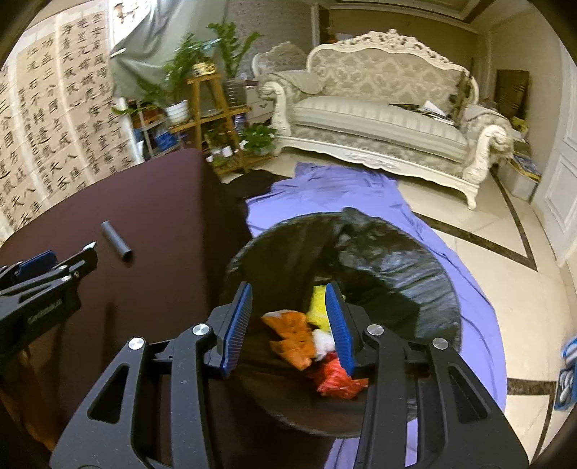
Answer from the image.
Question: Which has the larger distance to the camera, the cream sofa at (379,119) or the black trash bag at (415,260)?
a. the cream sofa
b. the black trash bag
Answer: a

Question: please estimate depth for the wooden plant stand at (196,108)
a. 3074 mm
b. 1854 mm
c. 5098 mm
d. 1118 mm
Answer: d

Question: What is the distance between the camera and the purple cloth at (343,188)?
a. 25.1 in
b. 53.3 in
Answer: b

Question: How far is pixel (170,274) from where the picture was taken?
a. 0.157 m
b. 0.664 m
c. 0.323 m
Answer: a

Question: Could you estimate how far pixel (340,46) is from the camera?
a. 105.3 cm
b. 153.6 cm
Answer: b

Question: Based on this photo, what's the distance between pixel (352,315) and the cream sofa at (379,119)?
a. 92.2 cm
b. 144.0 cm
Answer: b

